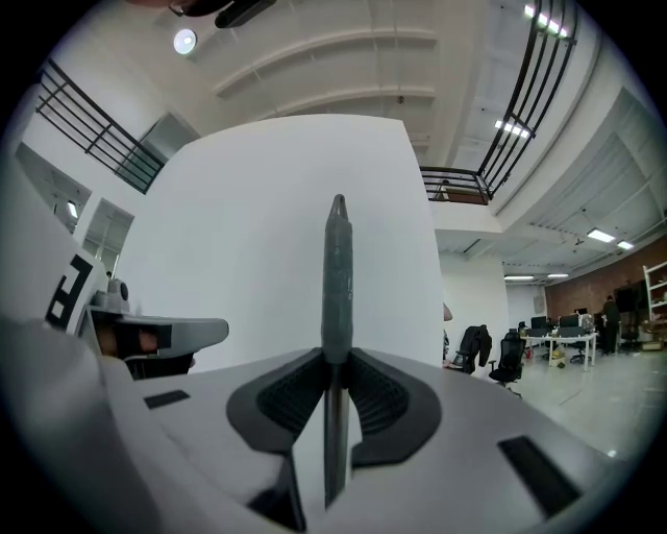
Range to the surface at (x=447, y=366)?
1988mm.
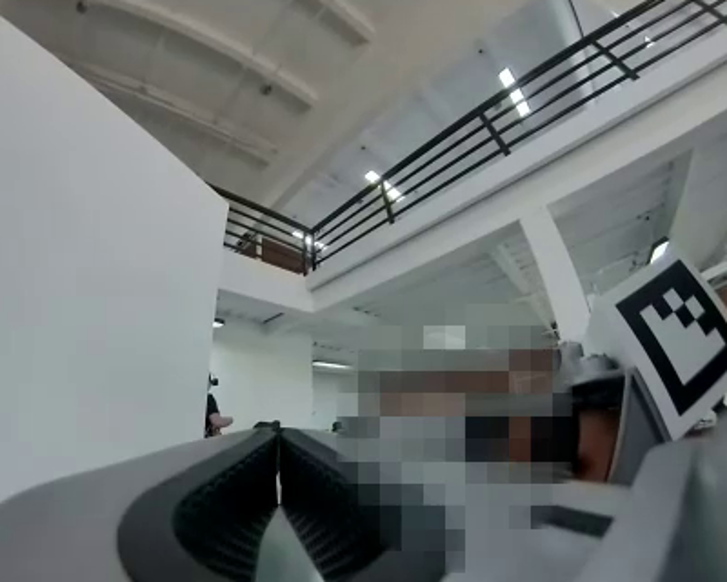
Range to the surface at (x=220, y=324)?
2935mm.
